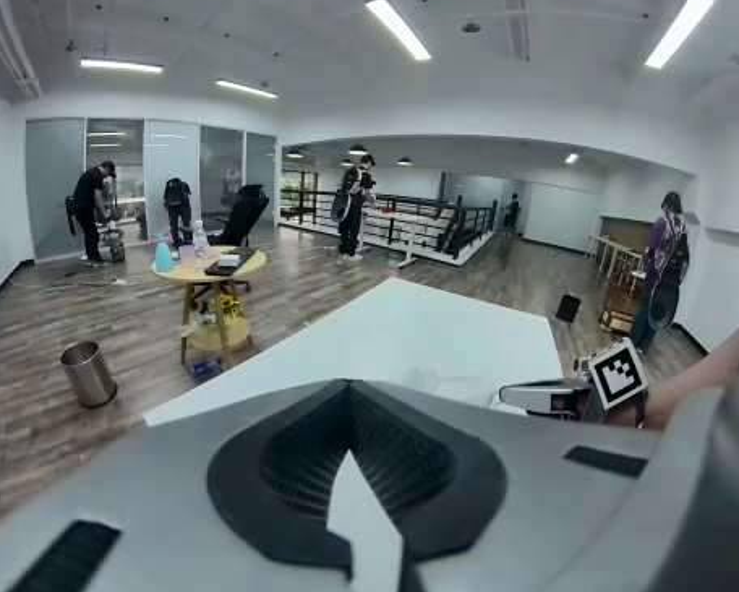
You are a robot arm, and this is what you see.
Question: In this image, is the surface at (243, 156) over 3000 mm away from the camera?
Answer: yep

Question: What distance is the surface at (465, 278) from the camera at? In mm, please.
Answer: 3499

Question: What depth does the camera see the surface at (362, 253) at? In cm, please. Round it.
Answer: 417

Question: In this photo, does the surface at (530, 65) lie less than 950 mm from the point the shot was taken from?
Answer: nope

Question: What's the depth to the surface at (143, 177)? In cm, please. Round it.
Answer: 307

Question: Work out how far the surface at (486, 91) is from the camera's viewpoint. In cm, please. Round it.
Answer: 278

